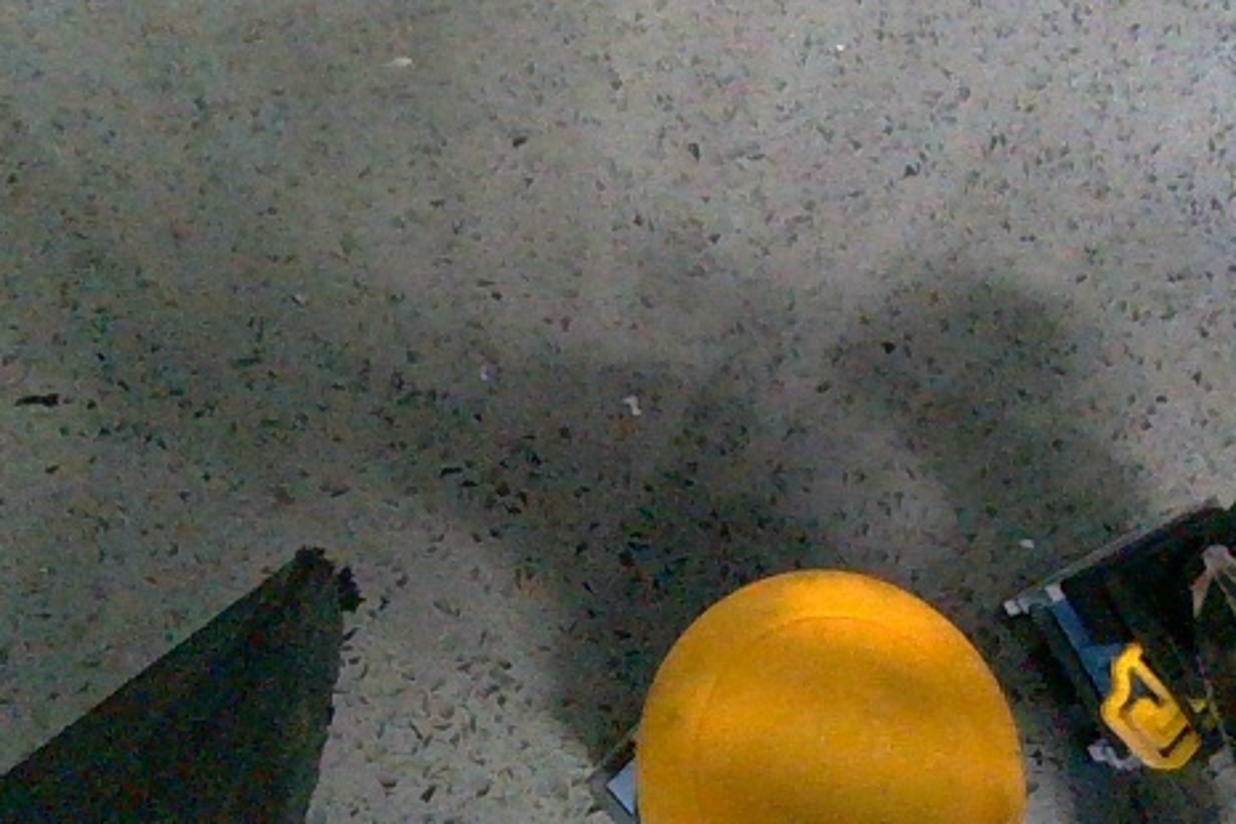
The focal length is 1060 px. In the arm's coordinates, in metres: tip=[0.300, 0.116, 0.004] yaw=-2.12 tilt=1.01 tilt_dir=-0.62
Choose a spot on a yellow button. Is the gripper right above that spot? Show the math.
Yellow button: pixel (827, 774)
Going straight down, the gripper lands at: (750, 603)
Gap right in the picture: about 0.006 m
Gap up in the picture: about -0.016 m
Picture right, in the arm's axes = (cos(yaw), sin(yaw)) = (cos(-2.12), sin(-2.12)) = (-0.522, -0.853)
Picture up, in the arm's axes = (-sin(yaw), cos(yaw)) = (0.853, -0.522)
Move = gap right * picture right + gap up * picture up = 0.006 * (-0.522, -0.853) + (-0.016) * (0.853, -0.522) = (-0.017, 0.003) m
Goal = tip + move = (0.300, 0.116) + (-0.017, 0.003) = (0.283, 0.119) m
Length of the move = sqrt((-0.017)^2 + 0.003^2) = 0.017 m
Lined up (within 0.02 m)? 0.017 < 0.02, so yes
